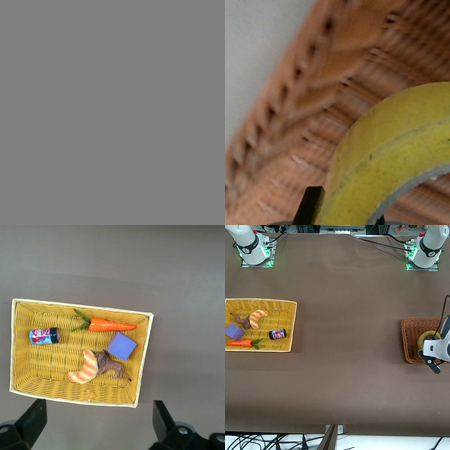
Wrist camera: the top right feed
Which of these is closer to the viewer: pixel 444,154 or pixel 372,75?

pixel 444,154

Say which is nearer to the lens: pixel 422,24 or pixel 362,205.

pixel 362,205

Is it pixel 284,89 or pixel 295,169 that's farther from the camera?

pixel 295,169

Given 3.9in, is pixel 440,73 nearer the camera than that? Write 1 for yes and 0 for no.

0

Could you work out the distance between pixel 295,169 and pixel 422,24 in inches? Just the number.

3.9

